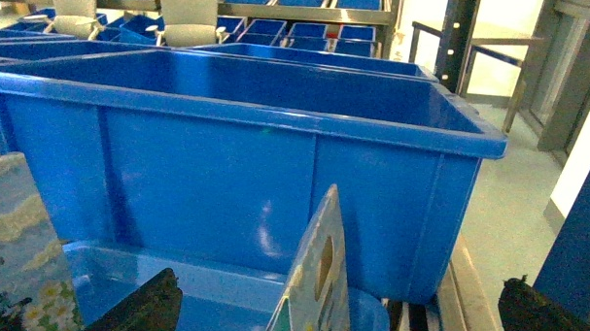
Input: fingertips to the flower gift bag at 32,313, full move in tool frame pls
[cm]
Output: It's 20.6 centimetres left, 14.3 centimetres down and 11.8 centimetres forward.
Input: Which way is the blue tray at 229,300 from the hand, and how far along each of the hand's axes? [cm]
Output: 8.3 centimetres left, 20.2 centimetres down and 19.1 centimetres forward to get there.
